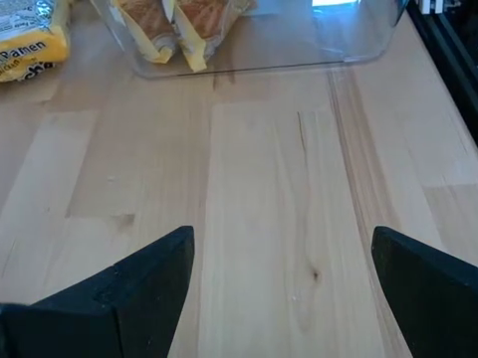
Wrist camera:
How far are you from the yellow packet at [0, 39]? Measure from the fingertips.
287 millimeters
